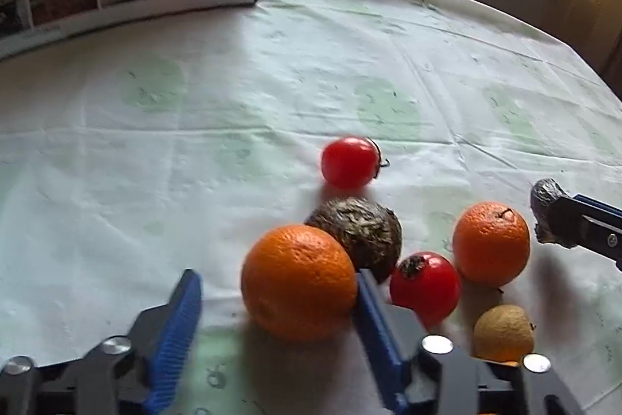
Which side of centre would the red tomato at [424, 283] appear on in a copy of this photo wrongly mirrored left-to-right twice, left or right?
Right
Which side of the small orange fruit at [298, 286], left or right as the camera sees it, would you poke so that it slides closer to the red tomato at [424, 283]?
Left
